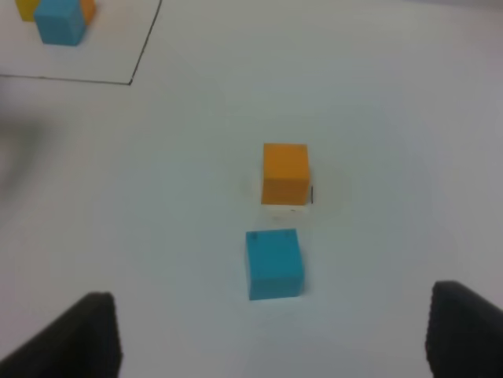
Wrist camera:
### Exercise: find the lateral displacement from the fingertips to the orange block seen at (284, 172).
The arm's lateral step to align the jaws with the orange block seen at (284, 172) is 2.7 cm to the right.

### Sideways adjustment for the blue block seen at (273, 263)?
The TCP must translate sideways to align with the blue block seen at (273, 263), by 1.4 cm to the right.

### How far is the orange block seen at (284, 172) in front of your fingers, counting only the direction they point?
The axial distance from the jaws to the orange block seen at (284, 172) is 28.5 cm.

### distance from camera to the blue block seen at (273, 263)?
The camera is separated from the blue block seen at (273, 263) by 35.8 cm.

